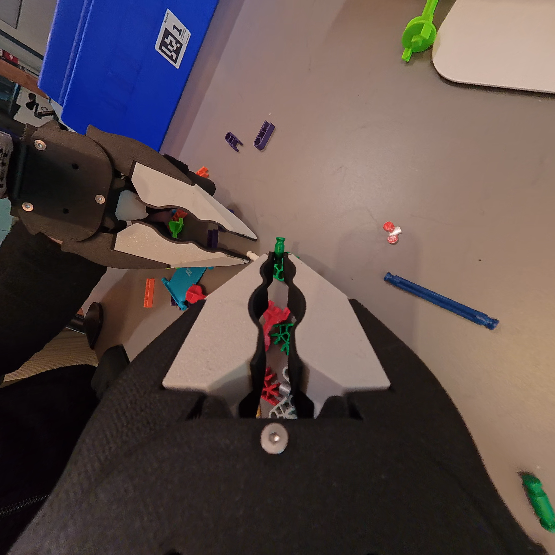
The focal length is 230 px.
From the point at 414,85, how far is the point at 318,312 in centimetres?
16.4

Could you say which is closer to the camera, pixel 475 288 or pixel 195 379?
pixel 195 379

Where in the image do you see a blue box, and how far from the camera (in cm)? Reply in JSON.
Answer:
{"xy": [120, 60], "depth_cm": 24.9}

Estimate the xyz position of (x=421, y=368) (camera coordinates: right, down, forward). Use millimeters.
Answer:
(42, 27, 68)

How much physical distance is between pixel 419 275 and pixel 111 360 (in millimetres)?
378

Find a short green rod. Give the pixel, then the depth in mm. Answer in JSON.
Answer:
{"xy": [279, 244], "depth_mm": 147}

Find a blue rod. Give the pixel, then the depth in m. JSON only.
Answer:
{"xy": [438, 300], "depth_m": 0.126}

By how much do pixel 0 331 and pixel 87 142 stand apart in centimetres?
27.8

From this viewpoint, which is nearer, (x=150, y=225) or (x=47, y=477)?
(x=150, y=225)

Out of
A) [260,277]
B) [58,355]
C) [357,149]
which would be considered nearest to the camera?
[260,277]

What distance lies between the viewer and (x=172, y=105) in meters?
0.309

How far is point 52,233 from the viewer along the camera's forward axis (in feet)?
0.529

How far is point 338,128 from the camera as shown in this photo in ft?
0.575

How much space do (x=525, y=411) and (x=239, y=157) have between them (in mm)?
270

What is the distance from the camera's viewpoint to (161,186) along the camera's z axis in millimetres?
173

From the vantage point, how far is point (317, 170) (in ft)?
0.598

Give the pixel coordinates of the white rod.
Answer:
[251, 254]

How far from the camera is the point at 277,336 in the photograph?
0.182 metres

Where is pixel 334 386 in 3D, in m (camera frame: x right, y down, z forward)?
(0.016, 0.030, 0.064)

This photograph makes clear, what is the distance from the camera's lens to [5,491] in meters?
0.215

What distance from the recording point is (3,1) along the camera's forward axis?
3.547 metres
